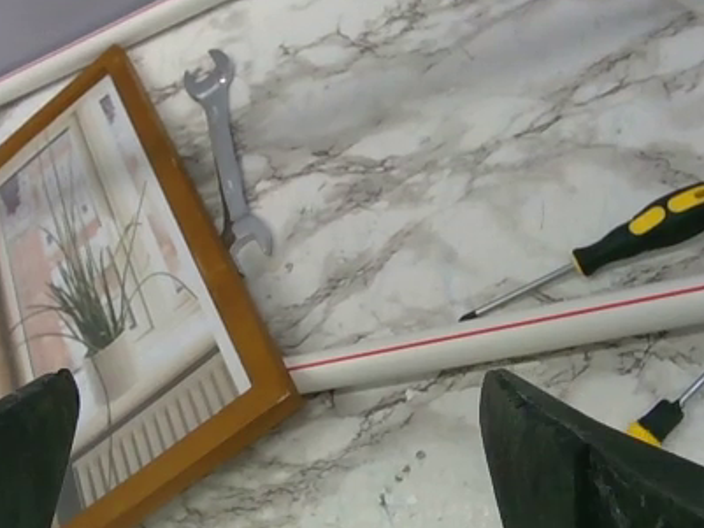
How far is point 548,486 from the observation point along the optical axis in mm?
108

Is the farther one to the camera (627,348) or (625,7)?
(625,7)

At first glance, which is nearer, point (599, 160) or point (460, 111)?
point (599, 160)

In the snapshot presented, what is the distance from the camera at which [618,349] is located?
38.3 centimetres

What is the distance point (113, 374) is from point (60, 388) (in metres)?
0.36

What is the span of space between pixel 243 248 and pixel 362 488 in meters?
0.20

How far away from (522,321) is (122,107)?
420 mm

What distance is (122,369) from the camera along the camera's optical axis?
0.48 m

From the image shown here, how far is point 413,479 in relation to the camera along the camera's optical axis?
1.319 ft

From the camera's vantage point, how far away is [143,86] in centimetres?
62.2

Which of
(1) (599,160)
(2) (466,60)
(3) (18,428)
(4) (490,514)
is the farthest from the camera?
(2) (466,60)

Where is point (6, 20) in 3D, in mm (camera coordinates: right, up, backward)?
(-349, 247, -677)

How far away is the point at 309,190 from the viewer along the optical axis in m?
0.52

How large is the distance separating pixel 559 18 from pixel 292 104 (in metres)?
0.20

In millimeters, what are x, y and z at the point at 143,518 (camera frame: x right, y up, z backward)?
(-136, -165, -431)

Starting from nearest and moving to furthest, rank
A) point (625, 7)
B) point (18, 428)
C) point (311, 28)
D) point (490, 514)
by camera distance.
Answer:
point (18, 428) → point (490, 514) → point (625, 7) → point (311, 28)

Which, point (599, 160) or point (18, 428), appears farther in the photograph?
point (599, 160)

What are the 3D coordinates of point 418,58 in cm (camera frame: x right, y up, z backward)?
(4.8, 15.1, -51.8)

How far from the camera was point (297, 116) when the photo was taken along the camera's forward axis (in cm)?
54.7

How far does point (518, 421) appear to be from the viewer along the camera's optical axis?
0.405ft

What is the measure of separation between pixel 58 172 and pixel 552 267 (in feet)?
1.47

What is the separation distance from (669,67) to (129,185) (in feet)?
1.32

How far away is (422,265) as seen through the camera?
452mm
